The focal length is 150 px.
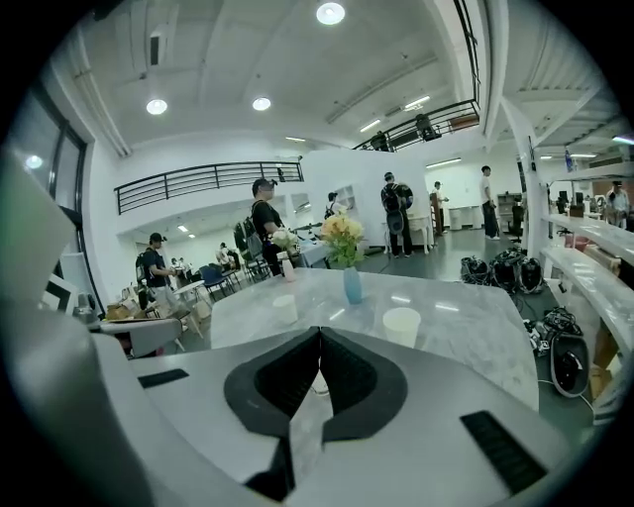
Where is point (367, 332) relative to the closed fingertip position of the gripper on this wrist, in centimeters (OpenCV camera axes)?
(12.1, 13.6, 23.1)

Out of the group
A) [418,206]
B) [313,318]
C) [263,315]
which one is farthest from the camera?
[418,206]

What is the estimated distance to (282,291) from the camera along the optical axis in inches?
28.30

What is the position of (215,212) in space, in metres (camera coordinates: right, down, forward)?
(-3.143, -1.295, 3.839)

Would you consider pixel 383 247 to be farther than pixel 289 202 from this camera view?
No

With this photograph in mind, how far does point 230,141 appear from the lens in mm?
3589

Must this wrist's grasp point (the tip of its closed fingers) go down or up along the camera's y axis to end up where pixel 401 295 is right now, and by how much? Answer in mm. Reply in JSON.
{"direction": "down", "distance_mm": 77}

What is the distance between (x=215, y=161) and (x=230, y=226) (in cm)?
206.8

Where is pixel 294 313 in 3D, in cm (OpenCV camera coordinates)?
(-8.2, 18.2, 44.9)

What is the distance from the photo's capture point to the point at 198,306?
203.7 cm

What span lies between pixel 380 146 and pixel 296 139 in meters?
3.035

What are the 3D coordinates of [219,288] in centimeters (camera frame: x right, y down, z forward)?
(-268.5, 87.6, 347.9)

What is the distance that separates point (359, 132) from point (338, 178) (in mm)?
3213

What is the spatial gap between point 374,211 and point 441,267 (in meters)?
2.091

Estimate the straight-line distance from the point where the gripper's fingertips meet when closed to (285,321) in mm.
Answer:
385

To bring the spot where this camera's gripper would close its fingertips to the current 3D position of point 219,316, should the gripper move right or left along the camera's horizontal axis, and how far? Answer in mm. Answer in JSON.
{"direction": "left", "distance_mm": 455}

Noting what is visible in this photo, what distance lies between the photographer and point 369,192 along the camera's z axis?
11.439 feet

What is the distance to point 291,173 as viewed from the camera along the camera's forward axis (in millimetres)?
4975

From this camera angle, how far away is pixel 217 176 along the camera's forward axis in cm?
344.4

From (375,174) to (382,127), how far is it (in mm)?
3058

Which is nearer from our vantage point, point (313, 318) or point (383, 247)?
point (313, 318)

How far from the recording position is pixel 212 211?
146.38 inches

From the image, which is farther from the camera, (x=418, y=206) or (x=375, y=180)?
(x=375, y=180)

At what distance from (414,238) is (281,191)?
4.142 metres

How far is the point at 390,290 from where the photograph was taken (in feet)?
1.622

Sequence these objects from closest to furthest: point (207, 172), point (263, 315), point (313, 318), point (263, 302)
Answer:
point (313, 318) < point (263, 315) < point (263, 302) < point (207, 172)

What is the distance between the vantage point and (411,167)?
2792 mm
